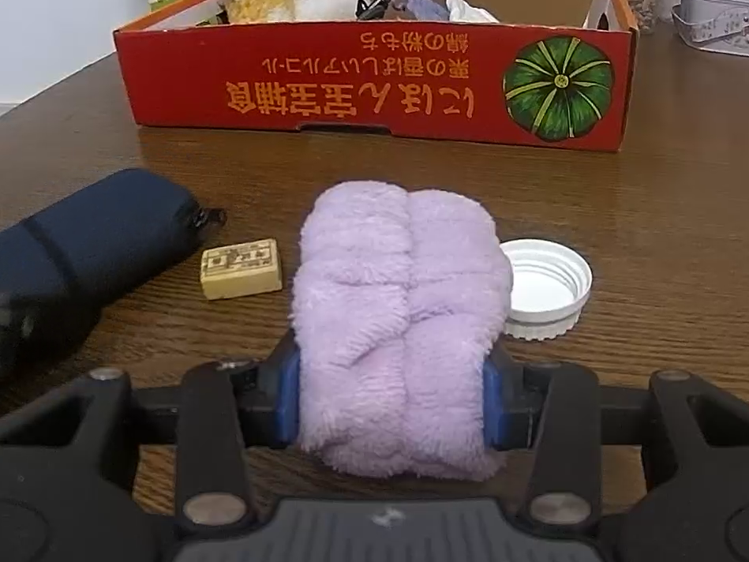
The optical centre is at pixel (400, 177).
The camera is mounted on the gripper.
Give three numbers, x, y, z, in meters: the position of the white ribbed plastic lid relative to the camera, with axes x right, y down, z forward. (0.053, 0.029, 0.195)
